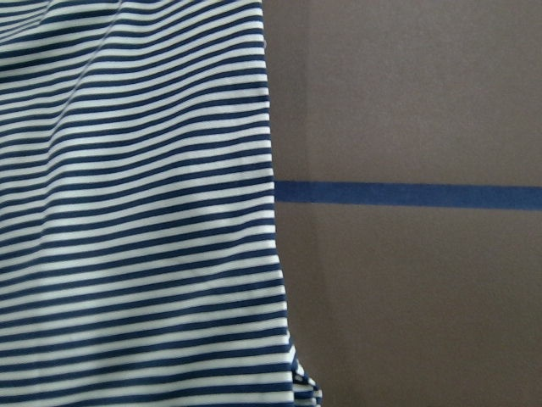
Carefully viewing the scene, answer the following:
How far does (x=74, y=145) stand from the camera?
0.639 feet

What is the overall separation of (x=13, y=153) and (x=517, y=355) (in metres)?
0.25

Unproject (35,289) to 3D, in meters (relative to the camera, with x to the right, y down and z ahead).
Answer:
(-0.108, 0.040, 0.179)

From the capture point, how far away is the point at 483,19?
0.19m

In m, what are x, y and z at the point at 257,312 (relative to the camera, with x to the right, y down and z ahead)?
(-0.006, 0.046, 0.164)

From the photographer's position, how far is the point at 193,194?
17.8cm

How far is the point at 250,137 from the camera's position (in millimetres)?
181

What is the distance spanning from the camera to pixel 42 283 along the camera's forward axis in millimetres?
179

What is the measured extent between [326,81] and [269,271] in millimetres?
95

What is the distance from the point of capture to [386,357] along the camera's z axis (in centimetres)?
16.2

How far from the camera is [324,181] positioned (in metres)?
0.18

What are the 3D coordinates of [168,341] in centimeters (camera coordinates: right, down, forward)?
(-4.4, 5.9, 16.6)

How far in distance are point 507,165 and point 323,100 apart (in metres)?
0.09

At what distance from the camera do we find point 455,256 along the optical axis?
166 millimetres

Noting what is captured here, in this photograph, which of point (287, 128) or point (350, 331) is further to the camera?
point (287, 128)

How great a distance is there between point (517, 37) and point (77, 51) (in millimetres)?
220

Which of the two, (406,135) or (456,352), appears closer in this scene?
(456,352)

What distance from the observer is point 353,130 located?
7.24 inches

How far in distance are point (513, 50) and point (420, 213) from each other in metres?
0.09

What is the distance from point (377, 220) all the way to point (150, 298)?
10.6 cm

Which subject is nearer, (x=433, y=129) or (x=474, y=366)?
(x=474, y=366)
